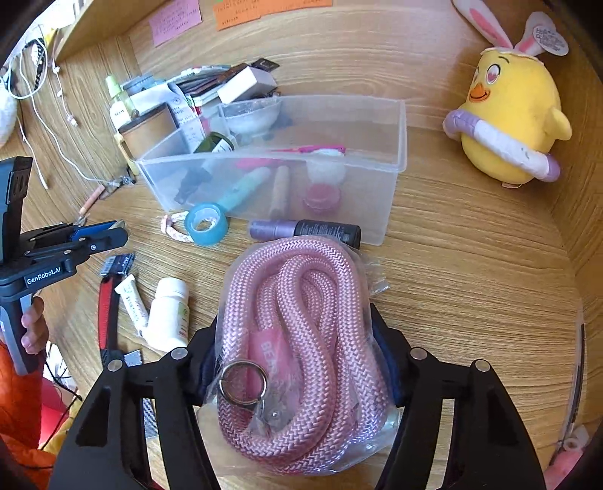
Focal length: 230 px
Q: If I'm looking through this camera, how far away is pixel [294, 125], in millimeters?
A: 274
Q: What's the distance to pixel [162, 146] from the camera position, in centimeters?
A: 22.0
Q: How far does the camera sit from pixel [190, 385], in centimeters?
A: 6.4
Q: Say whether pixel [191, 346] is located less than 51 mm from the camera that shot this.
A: no
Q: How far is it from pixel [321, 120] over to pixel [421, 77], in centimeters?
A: 18.5
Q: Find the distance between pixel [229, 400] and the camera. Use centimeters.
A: 6.9
